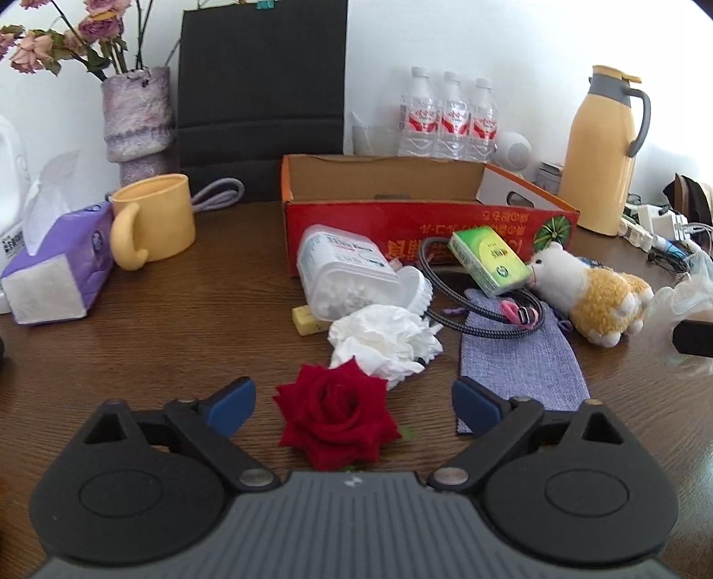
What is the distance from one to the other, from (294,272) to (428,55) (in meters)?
0.491

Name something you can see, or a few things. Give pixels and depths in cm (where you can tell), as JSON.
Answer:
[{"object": "red rose", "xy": [337, 412], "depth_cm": 15.2}, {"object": "black paper bag", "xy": [263, 98], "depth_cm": 40.2}, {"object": "swab jar", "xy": [343, 276], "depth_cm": 21.1}, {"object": "purple tissue pack", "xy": [58, 263]}, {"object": "yellow mug", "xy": [154, 221], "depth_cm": 29.4}, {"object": "yellow jug", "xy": [604, 152], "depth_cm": 40.2}]

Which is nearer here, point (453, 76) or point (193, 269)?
point (193, 269)

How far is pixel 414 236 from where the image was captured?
0.961ft

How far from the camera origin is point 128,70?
330 mm

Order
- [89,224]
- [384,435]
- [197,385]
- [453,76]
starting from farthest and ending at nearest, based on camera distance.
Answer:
[453,76] > [89,224] > [197,385] > [384,435]

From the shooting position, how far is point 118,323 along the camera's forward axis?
230mm

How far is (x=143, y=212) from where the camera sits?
281mm

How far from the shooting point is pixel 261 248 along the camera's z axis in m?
0.345

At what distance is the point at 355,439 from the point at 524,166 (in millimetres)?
614

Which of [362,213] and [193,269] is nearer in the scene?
[362,213]

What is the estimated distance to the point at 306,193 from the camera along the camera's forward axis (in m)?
0.474

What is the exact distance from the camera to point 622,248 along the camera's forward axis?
0.431 metres

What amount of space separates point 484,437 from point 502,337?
154 millimetres

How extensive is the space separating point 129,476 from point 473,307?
0.217 metres

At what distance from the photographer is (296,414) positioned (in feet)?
0.507

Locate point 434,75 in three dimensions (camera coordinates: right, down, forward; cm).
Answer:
(14.2, -39.5, 48.3)

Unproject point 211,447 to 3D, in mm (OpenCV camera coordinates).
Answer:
(-34, 36, 68)
